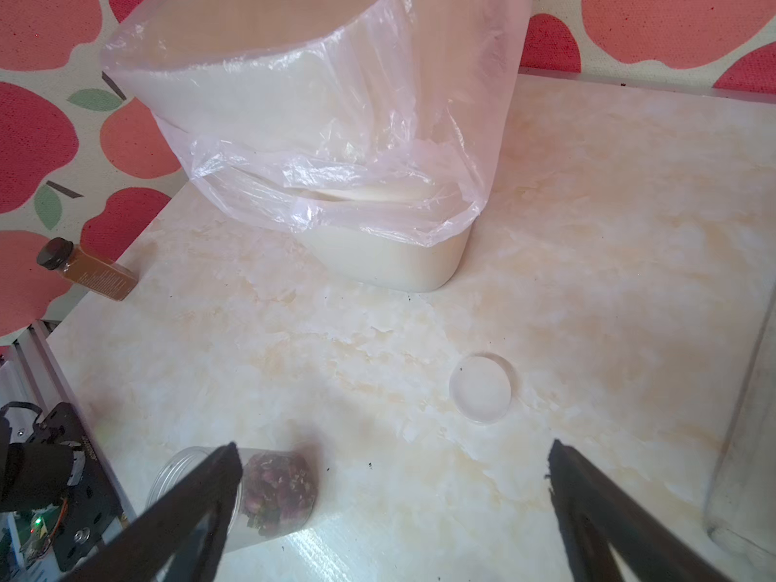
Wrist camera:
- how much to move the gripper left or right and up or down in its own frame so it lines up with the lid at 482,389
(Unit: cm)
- To center the lid at 482,389 on the tool axis, the gripper moves 8.4cm to the right and 13.4cm down.
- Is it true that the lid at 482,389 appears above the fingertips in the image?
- Yes.
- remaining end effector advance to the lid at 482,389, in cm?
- Depth-wise, along the approach, the lid at 482,389 lies in front of the fingers by 17.1cm.
